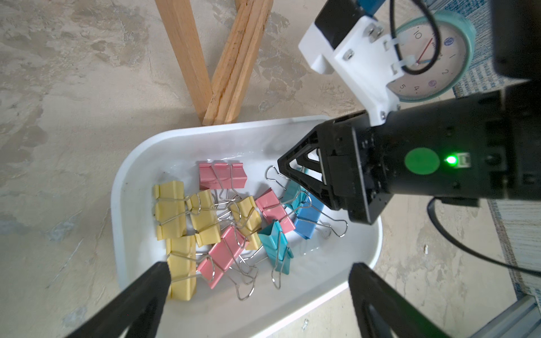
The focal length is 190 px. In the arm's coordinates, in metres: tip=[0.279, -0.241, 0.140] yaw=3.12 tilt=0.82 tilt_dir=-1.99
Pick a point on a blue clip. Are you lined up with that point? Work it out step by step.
Blue clip: pixel (307, 222)
Spot straight below the gripper: (220, 245)
Gap right in the picture ≈ 0.104 m
Gap up in the picture ≈ 0.020 m
Picture right, in the arm's axes = (cos(yaw), sin(yaw)) = (cos(3.12), sin(3.12)) = (-1.000, 0.022)
Picture up, in the arm's axes = (-sin(yaw), cos(yaw)) = (-0.022, -1.000)
Move = gap right × picture right + gap up × picture up = 0.104 × (-1.000, 0.022) + 0.020 × (-0.022, -1.000) = (-0.104, -0.018) m
Target = tip + move = (0.279, -0.241) + (-0.104, -0.018) = (0.175, -0.259) m
Distance to move = √((-0.104)² + (-0.018)²) = 0.106 m
Lined up (within 0.02 m)? 0.106 ≥ 0.02, so no
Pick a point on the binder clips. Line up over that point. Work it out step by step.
Binder clips: pixel (223, 254)
Spot straight below the gripper: (220, 245)
Gap right in the picture ≈ 0.002 m
Gap up in the picture ≈ -0.008 m
Picture right, in the arm's axes = (cos(yaw), sin(yaw)) = (cos(3.12), sin(3.12)) = (-1.000, 0.022)
Picture up, in the arm's axes = (-sin(yaw), cos(yaw)) = (-0.022, -1.000)
Move = gap right × picture right + gap up × picture up = 0.002 × (-1.000, 0.022) + (-0.008) × (-0.022, -1.000) = (-0.002, 0.008) m
Target = tip + move = (0.279, -0.241) + (-0.002, 0.008) = (0.277, -0.233) m
Distance to move = √((-0.002)² + 0.008²) = 0.008 m
Lined up already (within 0.02 m)? 0.008 < 0.02, so yes
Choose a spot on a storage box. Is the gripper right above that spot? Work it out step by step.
Storage box: pixel (337, 263)
Spot straight below the gripper: (220, 245)
Gap right in the picture ≈ 0.126 m
Gap up in the picture ≈ -0.020 m
Picture right, in the arm's axes = (cos(yaw), sin(yaw)) = (cos(3.12), sin(3.12)) = (-1.000, 0.022)
Picture up, in the arm's axes = (-sin(yaw), cos(yaw)) = (-0.022, -1.000)
Move = gap right × picture right + gap up × picture up = 0.126 × (-1.000, 0.022) + (-0.020) × (-0.022, -1.000) = (-0.126, 0.023) m
Target = tip + move = (0.279, -0.241) + (-0.126, 0.023) = (0.153, -0.218) m
Distance to move = √((-0.126)² + 0.023²) = 0.128 m
Lined up (within 0.02 m)? 0.128 ≥ 0.02, so no
